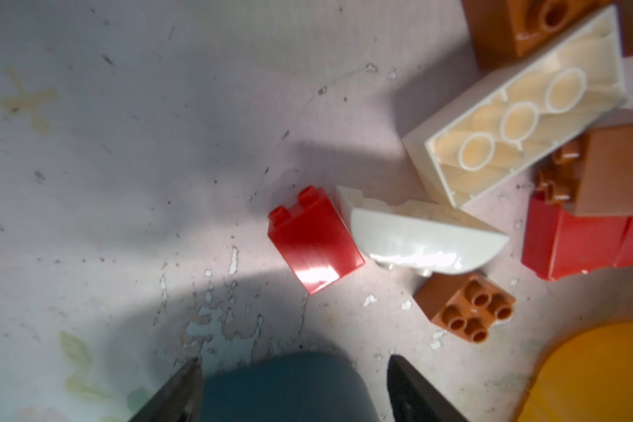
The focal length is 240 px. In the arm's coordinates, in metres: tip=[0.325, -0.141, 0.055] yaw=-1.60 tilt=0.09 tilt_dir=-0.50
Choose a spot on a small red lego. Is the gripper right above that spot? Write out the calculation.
Small red lego: at (314, 241)
Spot straight below the gripper: (288, 291)
Offset right in the picture ≈ 0.012 m
Offset up in the picture ≈ 0.036 m
Picture right, in the arm's axes = (cos(yaw), sin(yaw)) = (cos(-1.60), sin(-1.60)) = (-0.029, -1.000)
Picture up, in the arm's axes = (-sin(yaw), cos(yaw)) = (1.000, -0.029)
Move = offset right * picture right + offset up * picture up = 0.012 * (-0.029, -1.000) + 0.036 * (1.000, -0.029) = (0.036, -0.013) m
New position = tip + move = (0.325, -0.141) + (0.036, -0.013) = (0.361, -0.154) m
Distance to move = sqrt(0.036^2 + (-0.013)^2) = 0.038 m
Lined up (within 0.02 m)? 0.038 >= 0.02, so no
